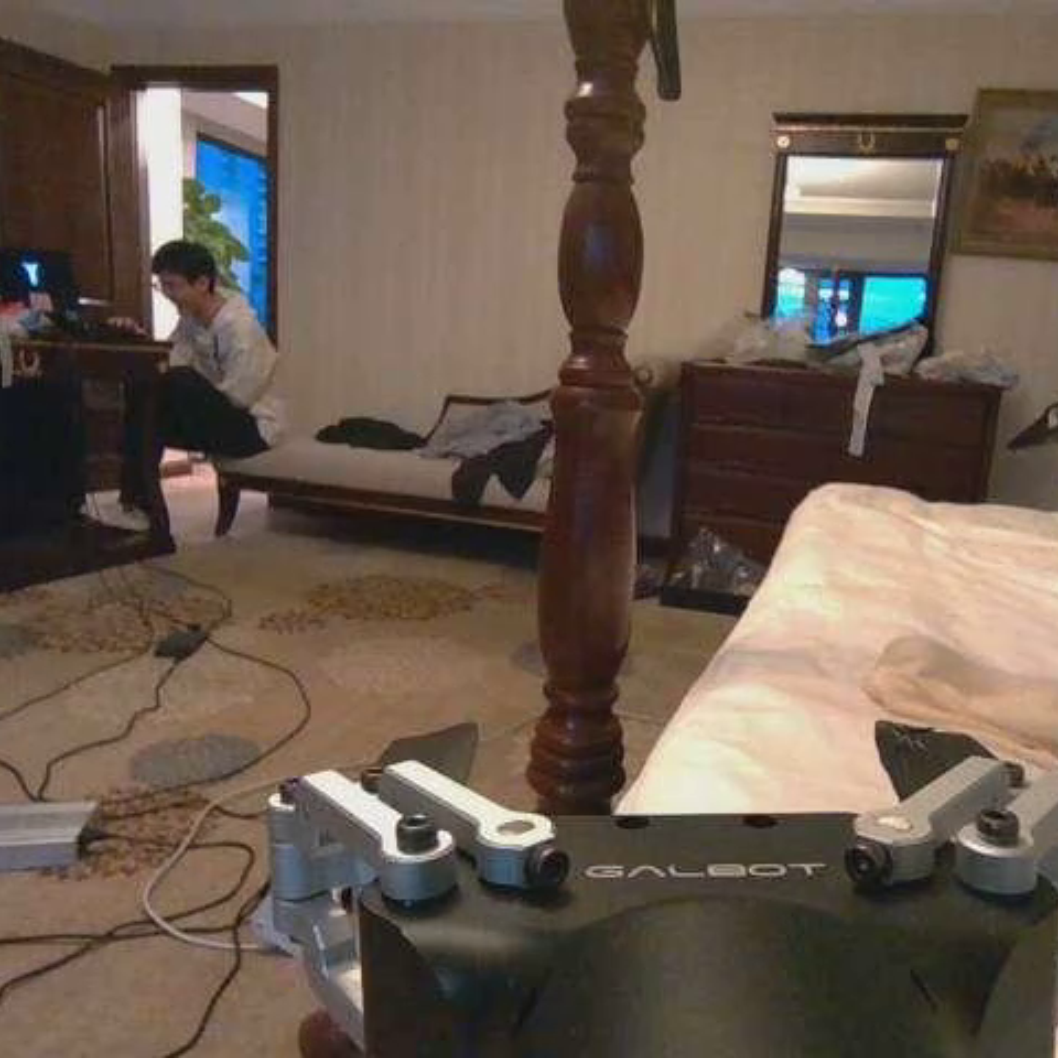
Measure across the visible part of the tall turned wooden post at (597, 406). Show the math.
True span: about 8.5 cm
Edges: (552, 404), (640, 408)
Span in the image = sqrt((640 - 552)^2 + (408 - 404)^2) = 88 px
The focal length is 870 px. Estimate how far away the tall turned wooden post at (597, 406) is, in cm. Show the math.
Depth = focal length * true span / span in the image = 870 * 8.5 / 88 = 84.0 cm
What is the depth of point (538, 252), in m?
3.954
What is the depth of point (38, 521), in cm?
327.4
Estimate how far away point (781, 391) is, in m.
3.296
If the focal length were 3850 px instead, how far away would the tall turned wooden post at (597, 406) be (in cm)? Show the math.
Depth = focal length * true span / span in the image = 3850 * 8.5 / 88 = 371.9 cm
